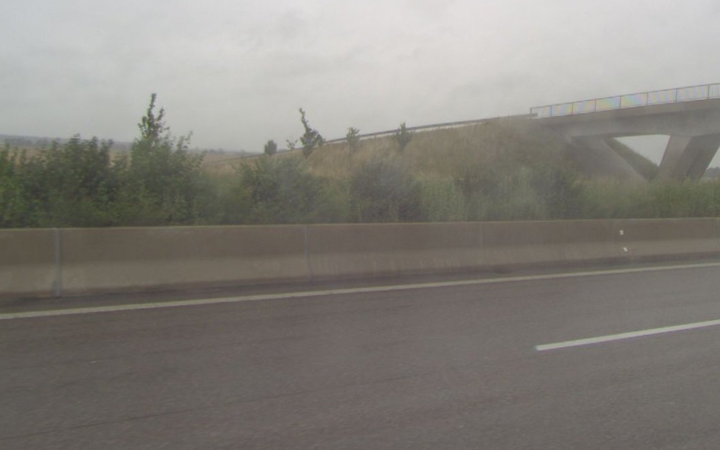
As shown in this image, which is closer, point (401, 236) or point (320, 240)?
point (320, 240)

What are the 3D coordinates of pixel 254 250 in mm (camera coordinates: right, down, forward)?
(-1572, 358, 10073)

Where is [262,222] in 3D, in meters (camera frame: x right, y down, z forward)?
(-1.49, -0.04, 10.18)

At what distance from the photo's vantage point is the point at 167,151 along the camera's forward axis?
32.7 ft

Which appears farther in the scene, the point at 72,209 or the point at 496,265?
the point at 496,265

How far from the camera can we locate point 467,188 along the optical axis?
12720mm

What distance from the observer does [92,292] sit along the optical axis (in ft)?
29.1

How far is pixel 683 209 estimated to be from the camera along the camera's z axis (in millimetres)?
15816

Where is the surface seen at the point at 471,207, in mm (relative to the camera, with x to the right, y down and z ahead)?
(2110, -323, 12594)

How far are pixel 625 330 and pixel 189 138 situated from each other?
6667mm

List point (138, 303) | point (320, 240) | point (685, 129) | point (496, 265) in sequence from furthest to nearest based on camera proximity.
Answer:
point (685, 129) → point (496, 265) → point (320, 240) → point (138, 303)

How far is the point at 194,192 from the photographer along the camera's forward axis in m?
9.98

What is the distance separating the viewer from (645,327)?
6.83m

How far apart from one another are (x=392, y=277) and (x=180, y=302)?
334 cm

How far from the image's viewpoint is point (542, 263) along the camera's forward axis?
12.7m

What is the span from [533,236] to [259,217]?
5.52 metres

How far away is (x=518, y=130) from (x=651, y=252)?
43.7 metres

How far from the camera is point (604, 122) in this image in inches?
2143

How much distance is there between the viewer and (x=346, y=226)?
10838mm

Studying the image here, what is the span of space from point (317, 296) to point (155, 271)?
7.93 feet

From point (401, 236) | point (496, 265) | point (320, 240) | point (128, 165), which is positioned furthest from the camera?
point (496, 265)

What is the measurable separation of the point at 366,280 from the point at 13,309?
501 centimetres

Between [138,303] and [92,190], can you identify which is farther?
[92,190]
